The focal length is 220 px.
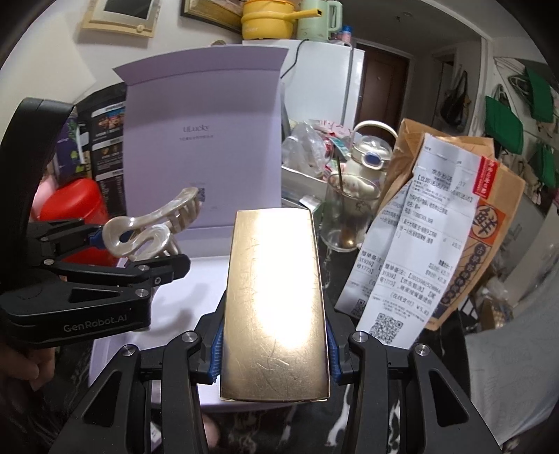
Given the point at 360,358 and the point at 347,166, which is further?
the point at 347,166

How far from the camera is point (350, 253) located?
34.3 cm

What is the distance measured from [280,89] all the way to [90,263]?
33.9 centimetres

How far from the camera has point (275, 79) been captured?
0.768 feet

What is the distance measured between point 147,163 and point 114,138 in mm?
79

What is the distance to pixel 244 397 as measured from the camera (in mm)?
69

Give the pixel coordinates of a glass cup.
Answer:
[349,217]

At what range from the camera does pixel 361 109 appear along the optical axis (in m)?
2.870

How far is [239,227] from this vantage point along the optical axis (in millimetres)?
116

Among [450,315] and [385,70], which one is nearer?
[450,315]

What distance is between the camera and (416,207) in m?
0.177

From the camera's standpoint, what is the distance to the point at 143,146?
230mm

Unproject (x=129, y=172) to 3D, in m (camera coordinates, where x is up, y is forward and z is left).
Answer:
(0.090, 0.235, 0.200)

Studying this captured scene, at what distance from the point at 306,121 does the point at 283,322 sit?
2.746 ft

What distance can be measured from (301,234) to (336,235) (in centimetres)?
26.3

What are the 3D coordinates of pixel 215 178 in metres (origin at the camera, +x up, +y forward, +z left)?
(0.077, 0.262, 0.078)

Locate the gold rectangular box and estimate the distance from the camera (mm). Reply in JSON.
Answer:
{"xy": [276, 297], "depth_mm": 95}

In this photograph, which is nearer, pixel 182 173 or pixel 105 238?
pixel 105 238

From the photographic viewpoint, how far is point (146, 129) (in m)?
0.223

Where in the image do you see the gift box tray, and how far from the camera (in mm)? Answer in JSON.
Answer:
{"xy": [196, 276], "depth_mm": 283}
